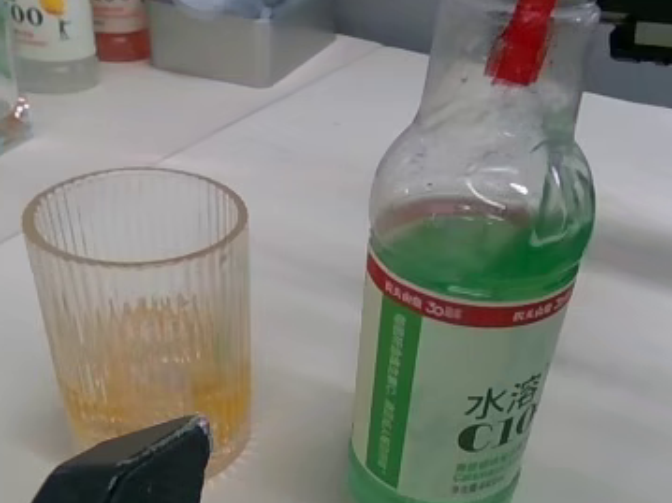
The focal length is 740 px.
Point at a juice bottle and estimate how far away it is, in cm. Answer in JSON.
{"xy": [482, 189], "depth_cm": 18.5}
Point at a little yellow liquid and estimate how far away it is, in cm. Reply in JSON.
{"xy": [465, 251], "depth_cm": 18.9}
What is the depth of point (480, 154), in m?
0.183
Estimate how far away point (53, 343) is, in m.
0.240
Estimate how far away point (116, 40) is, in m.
0.603
